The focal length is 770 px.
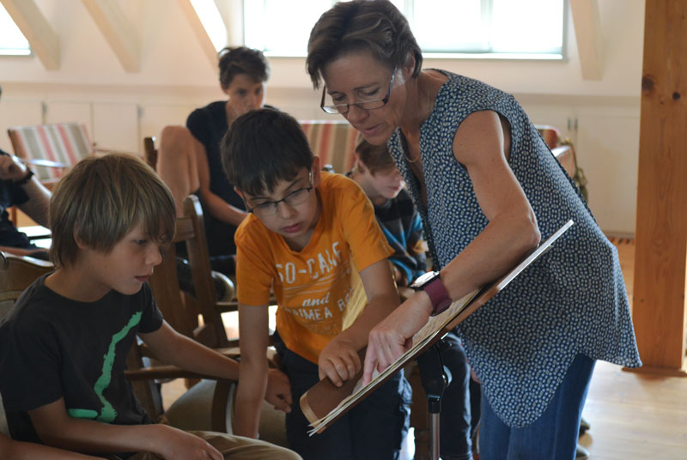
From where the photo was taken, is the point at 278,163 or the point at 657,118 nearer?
the point at 278,163

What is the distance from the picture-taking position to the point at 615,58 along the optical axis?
5.78 meters

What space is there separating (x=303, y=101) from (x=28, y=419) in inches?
222

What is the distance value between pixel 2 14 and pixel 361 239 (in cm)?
769

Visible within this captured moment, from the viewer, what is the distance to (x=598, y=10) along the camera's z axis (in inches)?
221

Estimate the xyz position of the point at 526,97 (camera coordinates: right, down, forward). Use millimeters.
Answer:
(1450, -1050, 6109)

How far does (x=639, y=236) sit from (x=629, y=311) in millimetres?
2004

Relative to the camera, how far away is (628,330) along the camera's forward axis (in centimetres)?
145

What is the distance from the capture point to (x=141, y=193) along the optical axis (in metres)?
1.43

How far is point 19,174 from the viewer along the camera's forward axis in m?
2.86

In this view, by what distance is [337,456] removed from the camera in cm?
172

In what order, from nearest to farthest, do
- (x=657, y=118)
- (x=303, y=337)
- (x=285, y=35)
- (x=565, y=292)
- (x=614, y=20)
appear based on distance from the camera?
1. (x=565, y=292)
2. (x=303, y=337)
3. (x=657, y=118)
4. (x=614, y=20)
5. (x=285, y=35)

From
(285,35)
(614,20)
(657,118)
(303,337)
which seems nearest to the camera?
(303,337)

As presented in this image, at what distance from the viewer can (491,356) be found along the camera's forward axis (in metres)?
1.42

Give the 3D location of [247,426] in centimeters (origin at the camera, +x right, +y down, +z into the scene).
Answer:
(-21, 43, 167)

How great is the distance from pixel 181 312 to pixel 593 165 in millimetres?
4719

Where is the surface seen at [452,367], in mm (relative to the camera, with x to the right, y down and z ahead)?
(306, 389, 2178)

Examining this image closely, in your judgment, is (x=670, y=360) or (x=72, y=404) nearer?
(x=72, y=404)

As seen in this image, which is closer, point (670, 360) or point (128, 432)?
point (128, 432)

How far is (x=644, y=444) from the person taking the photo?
8.93 feet

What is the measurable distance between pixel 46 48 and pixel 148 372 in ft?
21.5

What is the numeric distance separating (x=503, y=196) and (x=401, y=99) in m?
0.31

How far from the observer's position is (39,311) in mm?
1359
